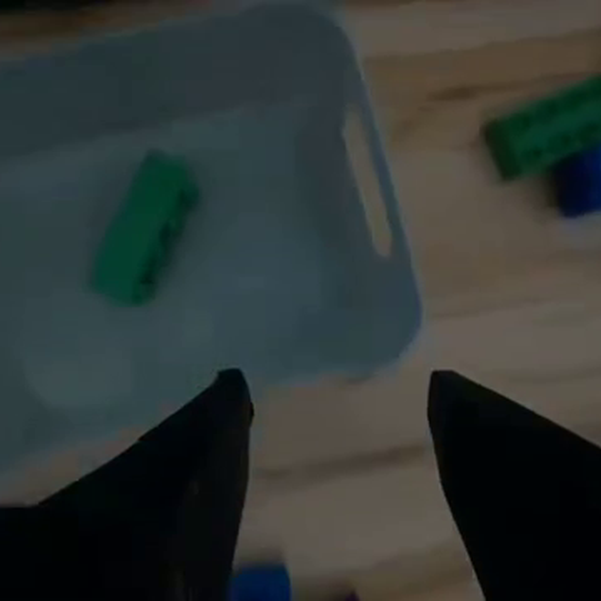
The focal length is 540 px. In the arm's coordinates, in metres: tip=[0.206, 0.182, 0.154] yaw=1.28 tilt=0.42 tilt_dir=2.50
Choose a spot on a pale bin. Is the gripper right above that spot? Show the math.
Pale bin: at (384, 318)
Where the gripper would land: (269, 359)
Gap right in the picture ≈ 0.042 m
Gap up in the picture ≈ 0.019 m
Picture right, in the arm's axes = (cos(yaw), sin(yaw)) = (cos(1.28), sin(1.28)) = (0.287, 0.958)
Picture up, in the arm's axes = (-sin(yaw), cos(yaw)) = (-0.958, 0.287)
Move = gap right · picture right + gap up · picture up = 0.042 · (0.287, 0.958) + 0.019 · (-0.958, 0.287) = (-0.006, 0.046) m
Target = tip + move = (0.206, 0.182) + (-0.006, 0.046) = (0.200, 0.228) m
Length of the move = √((-0.006)² + 0.046²) = 0.046 m
Lined up (within 0.02 m)? 0.046 ≥ 0.02, so no
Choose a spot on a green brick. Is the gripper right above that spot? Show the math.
Green brick: at (142, 226)
Where the gripper would land: (269, 359)
Gap right in the picture ≈ -0.056 m
Gap up in the picture ≈ 0.057 m
Picture right, in the arm's axes = (cos(yaw), sin(yaw)) = (cos(1.28), sin(1.28)) = (0.287, 0.958)
Picture up, in the arm's axes = (-sin(yaw), cos(yaw)) = (-0.958, 0.287)
Move = gap right · picture right + gap up · picture up = -0.056 · (0.287, 0.958) + 0.057 · (-0.958, 0.287) = (-0.071, -0.037) m
Target = tip + move = (0.206, 0.182) + (-0.071, -0.037) = (0.135, 0.145) m
Length of the move = √((-0.071)² + (-0.037)²) = 0.080 m
Lined up (within 0.02 m)? 0.080 ≥ 0.02, so no
